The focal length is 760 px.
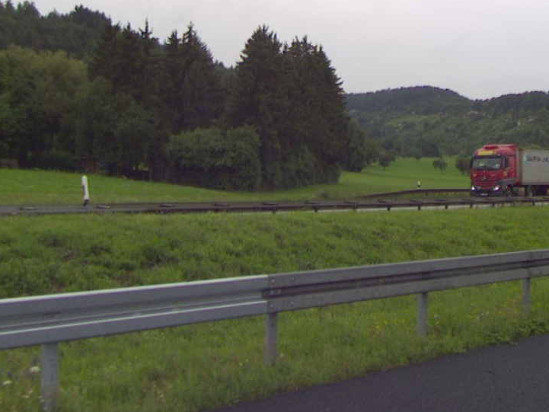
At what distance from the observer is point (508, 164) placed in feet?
178

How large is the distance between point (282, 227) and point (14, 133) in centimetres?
7174

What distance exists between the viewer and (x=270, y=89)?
76828mm

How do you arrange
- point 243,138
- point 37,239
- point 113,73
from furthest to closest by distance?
point 113,73
point 243,138
point 37,239

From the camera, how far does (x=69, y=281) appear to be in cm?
871

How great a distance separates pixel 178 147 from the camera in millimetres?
74133

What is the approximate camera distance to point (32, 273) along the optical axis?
28.0 feet

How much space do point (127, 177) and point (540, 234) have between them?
5530cm

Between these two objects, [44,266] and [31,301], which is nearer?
[31,301]

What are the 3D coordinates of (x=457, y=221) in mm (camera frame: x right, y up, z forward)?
(3866, -316, 16291)

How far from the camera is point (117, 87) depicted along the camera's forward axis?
257ft

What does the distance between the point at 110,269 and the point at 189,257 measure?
1.26 m

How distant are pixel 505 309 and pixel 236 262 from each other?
151 inches

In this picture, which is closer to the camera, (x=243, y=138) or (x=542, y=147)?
(x=542, y=147)

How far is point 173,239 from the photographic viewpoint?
10.6 metres

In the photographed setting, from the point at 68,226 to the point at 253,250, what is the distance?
8.87 feet

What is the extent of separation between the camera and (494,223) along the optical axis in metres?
16.8

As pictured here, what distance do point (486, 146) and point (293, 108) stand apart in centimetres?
2789

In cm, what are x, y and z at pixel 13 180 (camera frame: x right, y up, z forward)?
(-1906, 182, 5428)

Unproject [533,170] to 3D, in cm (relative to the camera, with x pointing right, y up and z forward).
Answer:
(1928, 263, 5744)

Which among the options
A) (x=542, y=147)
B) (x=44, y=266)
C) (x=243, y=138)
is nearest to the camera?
(x=44, y=266)

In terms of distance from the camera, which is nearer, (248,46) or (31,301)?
(31,301)

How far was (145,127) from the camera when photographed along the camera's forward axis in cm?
7518
